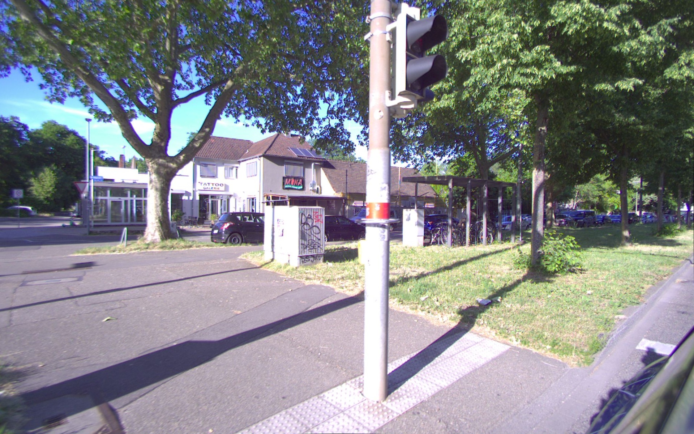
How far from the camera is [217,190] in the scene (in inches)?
1508

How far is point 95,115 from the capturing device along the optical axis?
12.9 meters

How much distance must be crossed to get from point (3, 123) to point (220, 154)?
43.5 m

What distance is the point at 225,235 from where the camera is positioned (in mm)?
14134

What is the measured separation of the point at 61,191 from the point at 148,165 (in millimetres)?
58638

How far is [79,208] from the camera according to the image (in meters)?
30.4

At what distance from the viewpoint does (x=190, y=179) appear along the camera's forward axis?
120 feet

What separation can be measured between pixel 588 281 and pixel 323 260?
18.4ft

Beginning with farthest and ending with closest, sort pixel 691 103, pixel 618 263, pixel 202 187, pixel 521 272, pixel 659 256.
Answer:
pixel 202 187 > pixel 691 103 > pixel 659 256 > pixel 618 263 > pixel 521 272

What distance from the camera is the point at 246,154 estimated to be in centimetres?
3790

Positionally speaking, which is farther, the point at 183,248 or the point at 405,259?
the point at 183,248

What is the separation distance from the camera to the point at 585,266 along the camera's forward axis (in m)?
8.80

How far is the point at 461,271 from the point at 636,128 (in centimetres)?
1083

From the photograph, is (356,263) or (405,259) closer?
(356,263)

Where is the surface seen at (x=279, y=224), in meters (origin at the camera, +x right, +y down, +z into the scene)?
(-1.55, 0.29, 8.84)

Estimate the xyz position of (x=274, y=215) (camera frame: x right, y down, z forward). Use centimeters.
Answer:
(-169, 5, 896)

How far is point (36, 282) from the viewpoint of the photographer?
22.2ft

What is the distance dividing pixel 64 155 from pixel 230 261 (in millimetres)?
74515

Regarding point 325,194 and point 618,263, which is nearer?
point 618,263

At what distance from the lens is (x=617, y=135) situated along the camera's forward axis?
15065 mm

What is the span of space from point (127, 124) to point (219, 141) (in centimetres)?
3067

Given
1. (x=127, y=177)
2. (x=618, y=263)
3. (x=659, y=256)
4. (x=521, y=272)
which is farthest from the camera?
(x=127, y=177)

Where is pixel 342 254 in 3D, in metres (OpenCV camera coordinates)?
(-0.01, 1.15, 10.21)
